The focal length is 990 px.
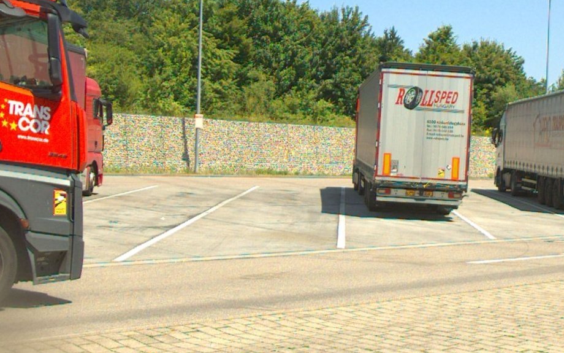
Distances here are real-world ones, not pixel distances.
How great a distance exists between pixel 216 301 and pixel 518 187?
3307 centimetres

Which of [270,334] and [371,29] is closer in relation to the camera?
[270,334]

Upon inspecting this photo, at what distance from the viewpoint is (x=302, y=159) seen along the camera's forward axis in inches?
2122

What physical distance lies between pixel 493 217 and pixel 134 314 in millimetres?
20143

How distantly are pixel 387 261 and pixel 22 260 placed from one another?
23.7 ft

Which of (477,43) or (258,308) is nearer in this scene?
(258,308)

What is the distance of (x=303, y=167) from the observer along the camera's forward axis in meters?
53.6

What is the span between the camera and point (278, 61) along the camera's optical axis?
187 feet

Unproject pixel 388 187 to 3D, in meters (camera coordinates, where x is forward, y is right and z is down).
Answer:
(28.52, 3.07, 0.31)

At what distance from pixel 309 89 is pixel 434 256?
43041 millimetres

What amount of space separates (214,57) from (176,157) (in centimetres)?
776

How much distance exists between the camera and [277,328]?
331 inches

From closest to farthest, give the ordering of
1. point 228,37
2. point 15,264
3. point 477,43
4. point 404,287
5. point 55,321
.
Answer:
1. point 55,321
2. point 15,264
3. point 404,287
4. point 228,37
5. point 477,43

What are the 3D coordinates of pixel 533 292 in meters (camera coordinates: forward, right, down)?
(11.02, 2.84, 1.25)

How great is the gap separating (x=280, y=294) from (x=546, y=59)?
60.0 m

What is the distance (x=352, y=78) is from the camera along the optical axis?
60853 mm

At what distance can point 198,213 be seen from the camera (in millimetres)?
25516

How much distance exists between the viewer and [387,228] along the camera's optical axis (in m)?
23.3

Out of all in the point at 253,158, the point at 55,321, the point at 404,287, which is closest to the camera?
the point at 55,321

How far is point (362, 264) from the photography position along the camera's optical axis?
15.6m

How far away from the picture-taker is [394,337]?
814cm

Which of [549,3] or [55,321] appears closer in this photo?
[55,321]

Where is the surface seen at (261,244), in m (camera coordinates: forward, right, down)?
(18.96, -0.38, 1.24)
